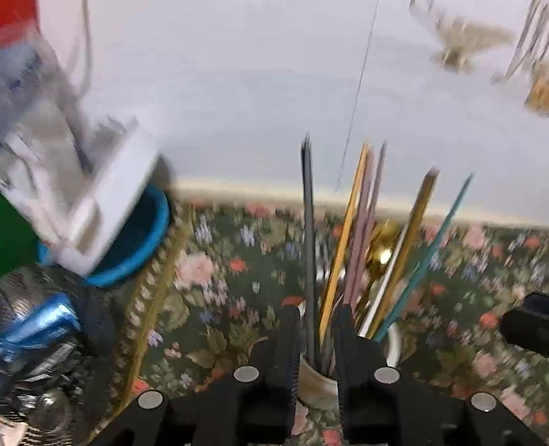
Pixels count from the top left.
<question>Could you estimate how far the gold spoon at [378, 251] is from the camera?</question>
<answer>about 10.0 inches</answer>
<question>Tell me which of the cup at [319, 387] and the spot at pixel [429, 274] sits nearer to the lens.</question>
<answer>the cup at [319, 387]</answer>
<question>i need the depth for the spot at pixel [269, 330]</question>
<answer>about 13.1 inches</answer>
